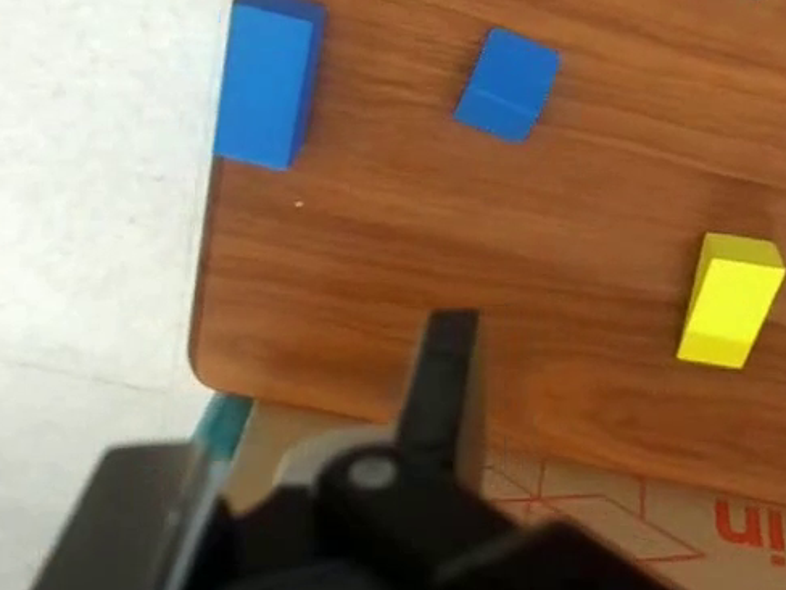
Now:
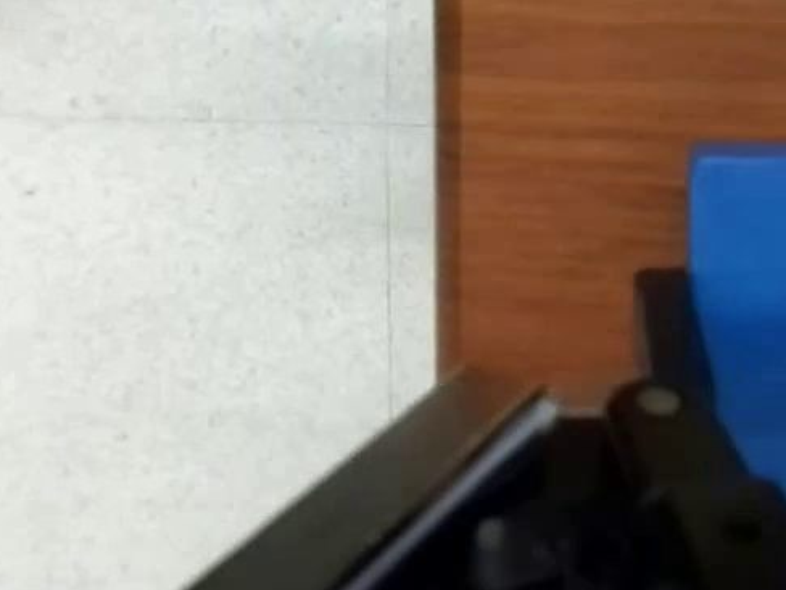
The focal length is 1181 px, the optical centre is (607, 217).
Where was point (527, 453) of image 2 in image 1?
on the gripper
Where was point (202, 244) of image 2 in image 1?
out of view
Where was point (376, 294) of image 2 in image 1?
[210, 18]
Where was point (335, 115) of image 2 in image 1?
out of view
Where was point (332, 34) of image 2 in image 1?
out of view
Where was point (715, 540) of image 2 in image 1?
on the gripper
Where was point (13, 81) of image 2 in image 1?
out of view
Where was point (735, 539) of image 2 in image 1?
on the gripper
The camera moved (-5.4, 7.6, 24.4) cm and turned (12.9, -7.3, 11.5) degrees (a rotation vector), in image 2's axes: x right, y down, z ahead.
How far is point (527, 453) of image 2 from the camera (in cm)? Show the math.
Match in image 1: it moves with the camera, so can't triangulate
Estimated depth: about 11.8 cm
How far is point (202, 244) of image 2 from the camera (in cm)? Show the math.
Match in image 1: out of view, so can't triangulate
Estimated depth: about 99.6 cm
